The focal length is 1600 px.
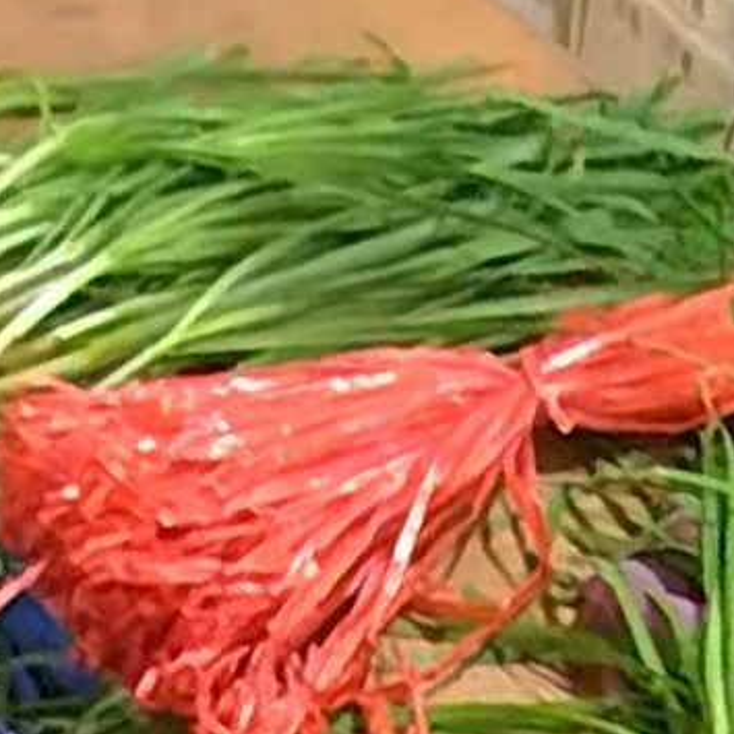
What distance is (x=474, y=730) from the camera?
0.55m

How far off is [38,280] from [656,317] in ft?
0.86

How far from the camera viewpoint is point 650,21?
195.5 cm

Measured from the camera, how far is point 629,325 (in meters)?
0.69

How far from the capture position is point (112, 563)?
0.51 metres

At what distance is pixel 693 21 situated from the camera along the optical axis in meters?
1.85

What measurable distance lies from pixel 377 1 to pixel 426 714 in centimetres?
74.0

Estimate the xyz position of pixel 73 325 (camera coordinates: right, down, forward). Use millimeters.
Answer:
(-122, -17, 674)

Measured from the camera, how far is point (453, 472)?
609mm

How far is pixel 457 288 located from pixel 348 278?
53mm

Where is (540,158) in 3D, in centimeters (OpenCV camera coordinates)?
(9.0, -10.7, 83.4)

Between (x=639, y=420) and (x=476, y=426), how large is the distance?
0.313ft

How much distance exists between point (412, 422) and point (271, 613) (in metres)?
0.10

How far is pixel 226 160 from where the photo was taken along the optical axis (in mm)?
751

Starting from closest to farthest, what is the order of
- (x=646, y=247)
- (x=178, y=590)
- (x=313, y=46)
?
(x=178, y=590) → (x=646, y=247) → (x=313, y=46)

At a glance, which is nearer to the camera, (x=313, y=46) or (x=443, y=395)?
(x=443, y=395)

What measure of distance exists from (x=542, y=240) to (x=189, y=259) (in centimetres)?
17.5

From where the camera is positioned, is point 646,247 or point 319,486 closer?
point 319,486

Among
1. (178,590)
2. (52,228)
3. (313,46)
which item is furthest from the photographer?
(313,46)

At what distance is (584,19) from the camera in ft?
6.88

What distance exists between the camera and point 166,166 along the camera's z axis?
750mm

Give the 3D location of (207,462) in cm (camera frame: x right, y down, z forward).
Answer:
(-5.4, 3.2, 54.5)

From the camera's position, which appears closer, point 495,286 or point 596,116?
point 495,286
